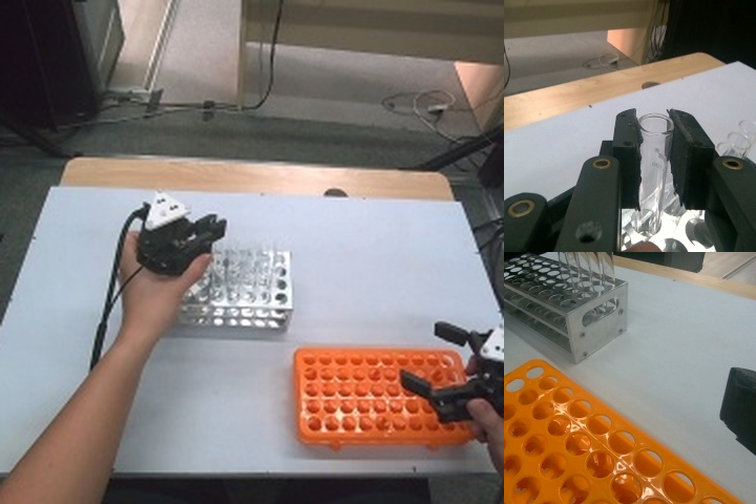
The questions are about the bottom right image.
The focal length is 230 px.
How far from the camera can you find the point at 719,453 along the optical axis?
213 mm

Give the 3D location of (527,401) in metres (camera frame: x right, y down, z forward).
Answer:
(-0.091, 0.021, 0.192)

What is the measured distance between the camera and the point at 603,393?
258 mm

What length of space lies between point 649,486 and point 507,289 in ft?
1.107

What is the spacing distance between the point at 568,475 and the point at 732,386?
11.2 centimetres

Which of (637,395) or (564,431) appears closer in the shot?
(564,431)

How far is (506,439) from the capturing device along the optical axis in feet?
0.518

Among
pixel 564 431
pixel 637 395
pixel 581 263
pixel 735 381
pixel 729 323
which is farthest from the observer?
pixel 729 323

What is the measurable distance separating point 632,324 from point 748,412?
29.3cm

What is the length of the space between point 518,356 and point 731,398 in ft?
0.949

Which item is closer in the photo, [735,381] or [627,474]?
[735,381]

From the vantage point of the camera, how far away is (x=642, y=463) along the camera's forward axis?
0.157 m

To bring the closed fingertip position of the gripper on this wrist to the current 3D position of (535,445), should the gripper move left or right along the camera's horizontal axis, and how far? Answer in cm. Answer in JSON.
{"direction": "left", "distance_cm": 6.2}

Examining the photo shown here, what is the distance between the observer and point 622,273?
1.649ft

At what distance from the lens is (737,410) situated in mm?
86

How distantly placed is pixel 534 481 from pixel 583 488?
3.3cm

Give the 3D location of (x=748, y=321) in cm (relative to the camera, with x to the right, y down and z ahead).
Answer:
(16.8, -8.1, 36.2)

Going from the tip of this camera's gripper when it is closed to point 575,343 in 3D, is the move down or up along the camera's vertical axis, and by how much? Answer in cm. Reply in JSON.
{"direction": "up", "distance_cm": 4.8}

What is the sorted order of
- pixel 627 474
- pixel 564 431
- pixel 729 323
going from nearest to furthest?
pixel 627 474
pixel 564 431
pixel 729 323

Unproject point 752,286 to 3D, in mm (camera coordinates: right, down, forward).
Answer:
(235, -179, 488)

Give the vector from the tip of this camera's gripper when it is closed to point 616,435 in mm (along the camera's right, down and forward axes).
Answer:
(0, 35, 55)

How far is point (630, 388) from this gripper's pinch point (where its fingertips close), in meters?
0.151

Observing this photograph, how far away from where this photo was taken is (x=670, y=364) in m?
0.294

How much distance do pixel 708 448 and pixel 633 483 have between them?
0.096m

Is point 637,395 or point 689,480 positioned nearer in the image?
point 689,480

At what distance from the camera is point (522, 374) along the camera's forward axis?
8.14 inches

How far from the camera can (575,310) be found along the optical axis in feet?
0.807
